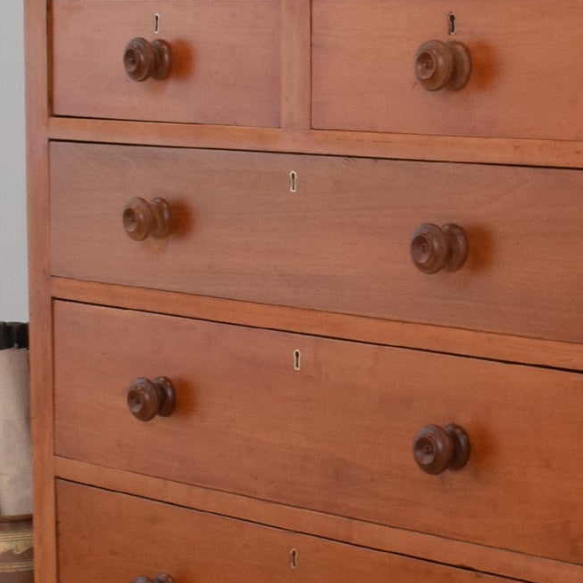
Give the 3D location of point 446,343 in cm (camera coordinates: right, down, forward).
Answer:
(15, 5, 170)

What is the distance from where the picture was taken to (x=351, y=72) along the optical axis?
177 cm

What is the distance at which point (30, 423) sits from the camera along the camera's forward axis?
226cm

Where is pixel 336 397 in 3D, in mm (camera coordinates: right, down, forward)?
(47, 111, 1817)

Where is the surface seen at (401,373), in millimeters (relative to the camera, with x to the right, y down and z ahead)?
(111, 82, 1750)

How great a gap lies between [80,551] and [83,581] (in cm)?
4

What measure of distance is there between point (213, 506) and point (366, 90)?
513mm

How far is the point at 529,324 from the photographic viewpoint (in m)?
1.63

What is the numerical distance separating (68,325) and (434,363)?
568mm

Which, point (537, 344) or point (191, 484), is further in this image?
point (191, 484)

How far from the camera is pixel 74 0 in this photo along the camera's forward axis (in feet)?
6.79

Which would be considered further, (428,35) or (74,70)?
(74,70)

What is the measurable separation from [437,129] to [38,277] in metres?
0.65

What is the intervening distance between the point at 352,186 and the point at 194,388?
0.33 metres

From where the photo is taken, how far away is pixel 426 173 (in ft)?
5.60

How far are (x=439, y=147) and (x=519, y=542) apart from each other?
1.28 feet

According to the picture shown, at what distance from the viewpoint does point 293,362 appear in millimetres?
1856

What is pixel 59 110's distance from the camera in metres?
2.10

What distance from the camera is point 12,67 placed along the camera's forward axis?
285 centimetres

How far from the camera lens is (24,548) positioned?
231 centimetres
